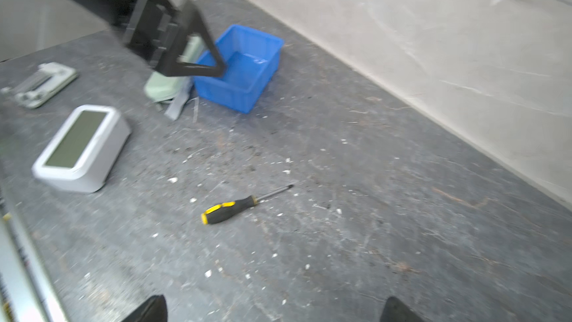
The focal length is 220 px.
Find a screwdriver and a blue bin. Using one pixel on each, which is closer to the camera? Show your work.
Screwdriver: pixel (223, 211), depth ≈ 33.9 cm
Blue bin: pixel (249, 48), depth ≈ 55.0 cm
Depths: 33.9 < 55.0
Closer to the camera: screwdriver
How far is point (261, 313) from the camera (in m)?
0.291
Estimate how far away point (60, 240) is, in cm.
31.5
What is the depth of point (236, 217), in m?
0.351
